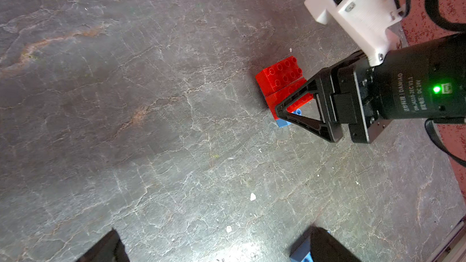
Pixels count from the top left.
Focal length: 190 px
Tell me the horizontal and vertical moves to align the end effector with the blue lego brick at [301, 258]. I need it in cm. Roughly is fine. Format: JSON Use signs: + is left and up.
=> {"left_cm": -11, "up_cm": -16}
Sideways, where's the red lego brick at [284, 72] compared to the fingertips, in cm? Roughly is fine. Format: JSON Use signs: + is left.
=> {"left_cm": -9}
Along the approach axis, how far is the blue lego brick at [301, 258] ahead of the jaws, in cm? Roughly is fine. Format: JSON
=> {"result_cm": 9}
If the gripper moves 8 centimetres in the direction it points, is it still short of the red lego brick at [284, 72], or not? Format: JSON
=> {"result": true}
